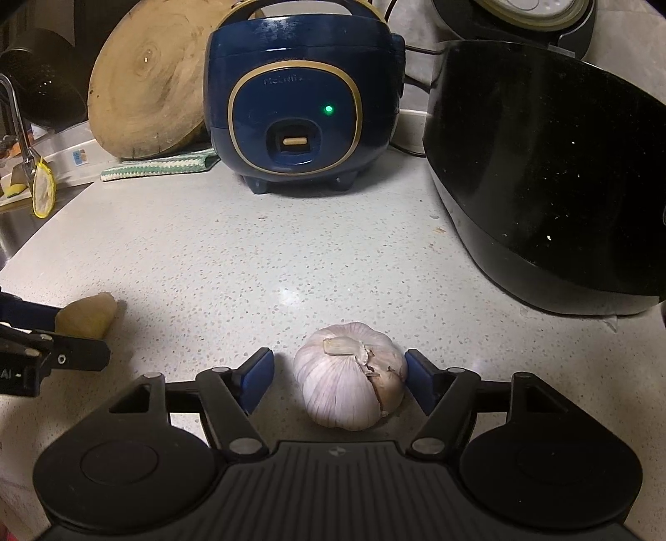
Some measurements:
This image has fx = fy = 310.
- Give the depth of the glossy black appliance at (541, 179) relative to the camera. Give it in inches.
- 5.6 inches
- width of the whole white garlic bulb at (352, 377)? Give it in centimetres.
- 4.7 centimetres
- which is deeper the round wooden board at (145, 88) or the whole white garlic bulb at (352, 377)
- The round wooden board
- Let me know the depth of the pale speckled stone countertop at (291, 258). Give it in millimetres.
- 239 millimetres
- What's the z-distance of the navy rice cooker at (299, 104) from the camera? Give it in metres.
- 0.224 metres
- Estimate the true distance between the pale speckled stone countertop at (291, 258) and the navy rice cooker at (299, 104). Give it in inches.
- 5.0 inches
